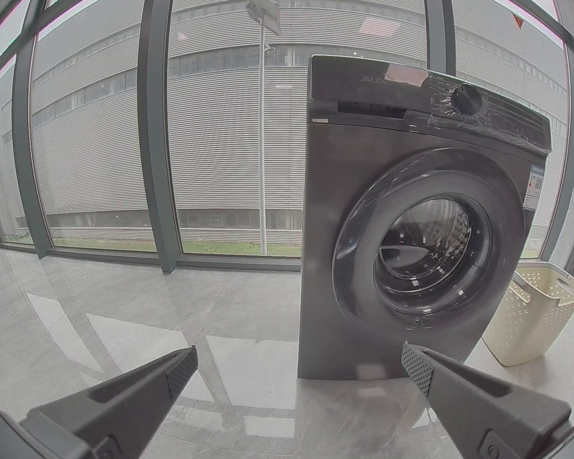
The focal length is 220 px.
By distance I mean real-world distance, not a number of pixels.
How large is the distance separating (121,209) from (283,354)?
1.326 m

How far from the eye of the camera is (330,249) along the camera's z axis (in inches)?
16.83

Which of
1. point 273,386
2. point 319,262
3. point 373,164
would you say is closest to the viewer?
point 373,164

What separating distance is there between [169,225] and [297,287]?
2.638ft

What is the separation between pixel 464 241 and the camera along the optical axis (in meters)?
0.438

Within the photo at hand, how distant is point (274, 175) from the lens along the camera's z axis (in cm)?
112.5

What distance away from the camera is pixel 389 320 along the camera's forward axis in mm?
487

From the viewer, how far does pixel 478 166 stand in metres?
0.336

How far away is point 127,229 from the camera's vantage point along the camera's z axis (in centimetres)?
128.3

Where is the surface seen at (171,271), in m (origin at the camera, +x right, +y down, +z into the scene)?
(-0.693, 0.246, 1.203)

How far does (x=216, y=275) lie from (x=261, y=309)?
0.402 metres

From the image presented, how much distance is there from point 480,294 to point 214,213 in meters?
1.239

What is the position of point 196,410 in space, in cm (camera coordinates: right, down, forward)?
(-26.8, 52.1, 48.8)

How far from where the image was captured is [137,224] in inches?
49.65

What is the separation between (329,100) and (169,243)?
1184mm

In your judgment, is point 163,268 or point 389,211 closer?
point 389,211

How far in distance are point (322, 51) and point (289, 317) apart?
1.259 metres

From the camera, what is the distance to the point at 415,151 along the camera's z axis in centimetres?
34.3

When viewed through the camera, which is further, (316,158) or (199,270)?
(199,270)

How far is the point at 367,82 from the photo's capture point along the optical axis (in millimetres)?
308

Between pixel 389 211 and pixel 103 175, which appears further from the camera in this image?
pixel 103 175

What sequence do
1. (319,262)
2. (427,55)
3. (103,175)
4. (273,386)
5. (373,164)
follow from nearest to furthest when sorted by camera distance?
1. (373,164)
2. (319,262)
3. (273,386)
4. (427,55)
5. (103,175)

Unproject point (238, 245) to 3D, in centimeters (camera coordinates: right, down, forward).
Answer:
(-28.9, 9.7, 128.3)
